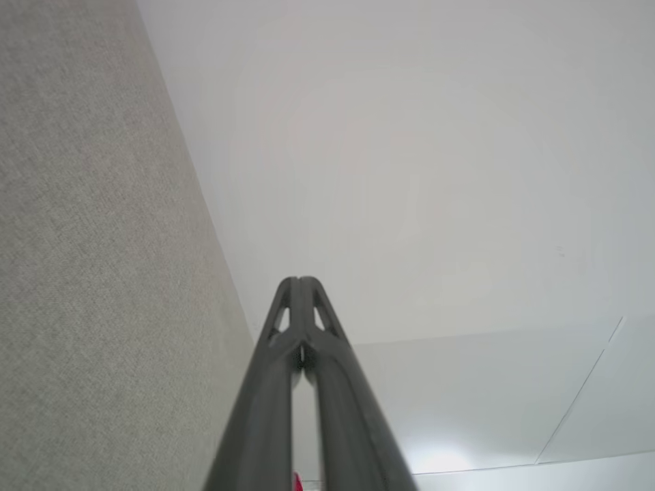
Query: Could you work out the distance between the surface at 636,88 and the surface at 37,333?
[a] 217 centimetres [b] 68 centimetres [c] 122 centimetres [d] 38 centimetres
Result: [b] 68 centimetres
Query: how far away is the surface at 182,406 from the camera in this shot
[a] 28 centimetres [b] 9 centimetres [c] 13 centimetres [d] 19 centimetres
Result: [a] 28 centimetres
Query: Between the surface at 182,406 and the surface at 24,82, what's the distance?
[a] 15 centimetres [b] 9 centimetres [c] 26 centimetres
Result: [c] 26 centimetres
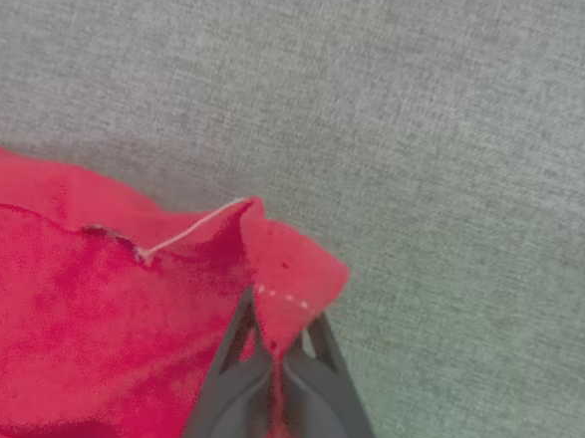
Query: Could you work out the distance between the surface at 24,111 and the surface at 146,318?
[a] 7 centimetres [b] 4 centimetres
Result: [a] 7 centimetres
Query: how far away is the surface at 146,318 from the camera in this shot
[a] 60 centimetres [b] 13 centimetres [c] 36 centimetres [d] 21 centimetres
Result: [b] 13 centimetres
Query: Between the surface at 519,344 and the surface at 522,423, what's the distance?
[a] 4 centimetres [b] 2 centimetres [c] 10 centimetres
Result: [b] 2 centimetres
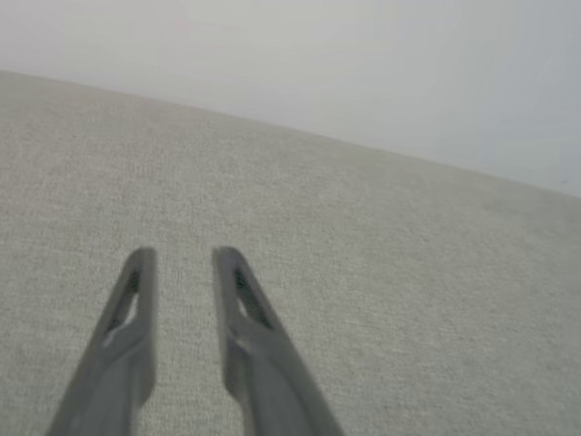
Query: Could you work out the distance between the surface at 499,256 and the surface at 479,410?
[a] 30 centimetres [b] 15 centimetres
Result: [b] 15 centimetres
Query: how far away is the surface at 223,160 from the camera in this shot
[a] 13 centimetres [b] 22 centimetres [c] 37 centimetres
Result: [c] 37 centimetres
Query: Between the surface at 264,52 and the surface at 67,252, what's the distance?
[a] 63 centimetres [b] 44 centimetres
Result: [b] 44 centimetres
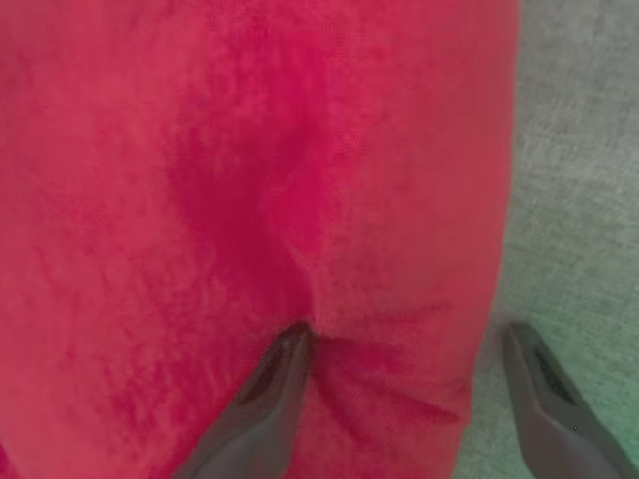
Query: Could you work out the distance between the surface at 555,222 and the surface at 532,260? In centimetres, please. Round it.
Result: 1 centimetre
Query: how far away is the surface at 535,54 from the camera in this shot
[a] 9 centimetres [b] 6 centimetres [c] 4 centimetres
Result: [a] 9 centimetres
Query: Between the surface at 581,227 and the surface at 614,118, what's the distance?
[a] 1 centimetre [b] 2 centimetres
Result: [b] 2 centimetres
